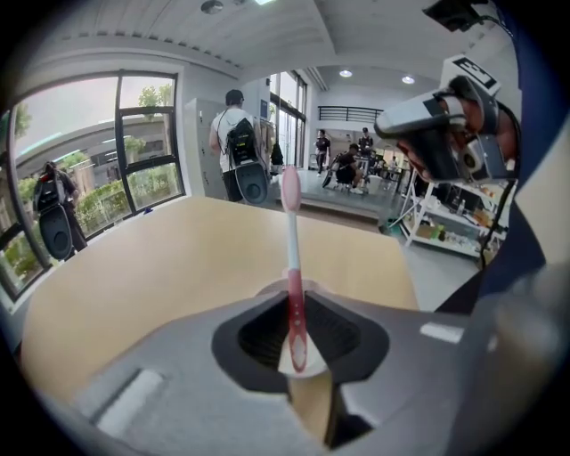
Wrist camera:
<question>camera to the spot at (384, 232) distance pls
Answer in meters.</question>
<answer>1.658 m</answer>
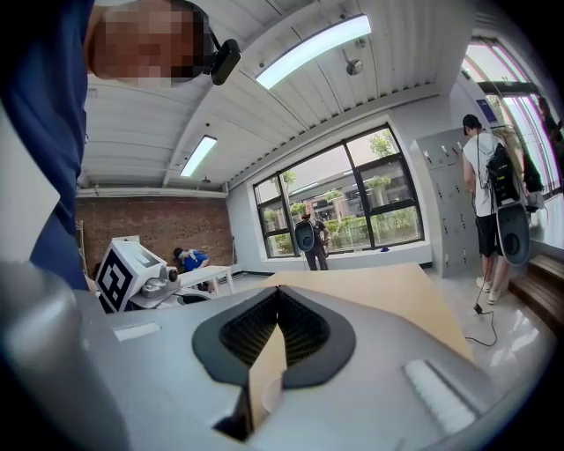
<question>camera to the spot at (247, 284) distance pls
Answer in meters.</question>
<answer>2.837 m</answer>
